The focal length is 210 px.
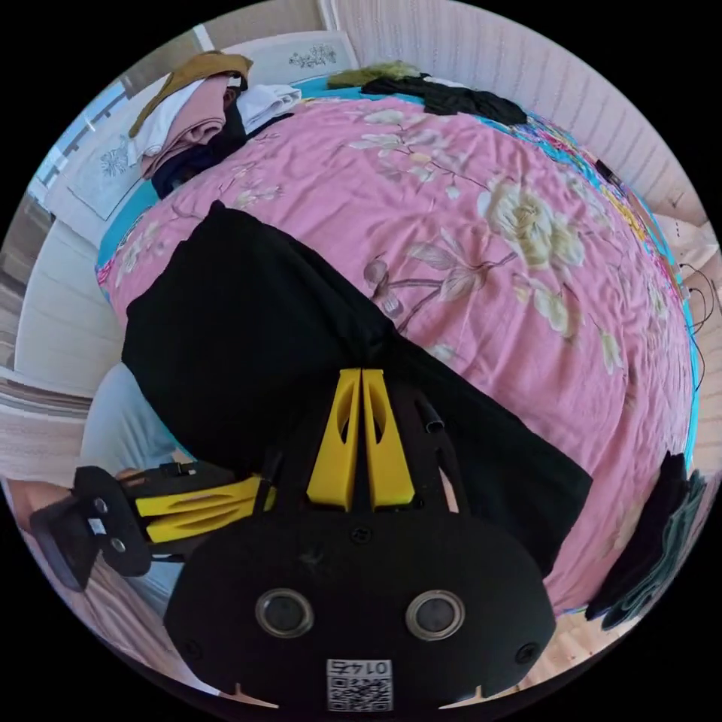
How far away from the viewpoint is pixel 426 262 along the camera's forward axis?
0.164m

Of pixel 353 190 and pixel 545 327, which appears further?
pixel 353 190

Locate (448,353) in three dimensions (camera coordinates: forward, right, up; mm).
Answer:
(148, 63, 12)

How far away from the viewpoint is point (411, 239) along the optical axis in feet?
0.559

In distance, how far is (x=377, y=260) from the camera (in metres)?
0.168

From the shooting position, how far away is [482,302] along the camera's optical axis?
0.151 meters

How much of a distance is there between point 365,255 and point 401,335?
8.1 cm

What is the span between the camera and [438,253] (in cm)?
16.5

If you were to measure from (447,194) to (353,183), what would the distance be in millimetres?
111

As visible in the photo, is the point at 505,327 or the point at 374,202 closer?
the point at 505,327

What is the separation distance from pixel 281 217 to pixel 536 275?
0.881ft

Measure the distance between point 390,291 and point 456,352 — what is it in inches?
2.74

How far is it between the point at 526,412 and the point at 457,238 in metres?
0.165

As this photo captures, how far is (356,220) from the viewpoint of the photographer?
180 mm

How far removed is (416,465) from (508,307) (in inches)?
6.08

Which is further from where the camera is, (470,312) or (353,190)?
(353,190)

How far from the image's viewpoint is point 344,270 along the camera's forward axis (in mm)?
168

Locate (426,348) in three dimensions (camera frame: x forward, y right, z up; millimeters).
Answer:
(150, 47, 16)

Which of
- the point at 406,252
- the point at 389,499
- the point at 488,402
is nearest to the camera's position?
the point at 389,499

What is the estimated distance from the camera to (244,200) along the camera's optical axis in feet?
0.639

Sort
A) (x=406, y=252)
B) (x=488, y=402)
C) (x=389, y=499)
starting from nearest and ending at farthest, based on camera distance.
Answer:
(x=389, y=499), (x=488, y=402), (x=406, y=252)

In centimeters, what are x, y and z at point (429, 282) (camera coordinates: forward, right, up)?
(16.0, 5.5, 7.1)

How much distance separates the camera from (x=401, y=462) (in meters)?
0.068
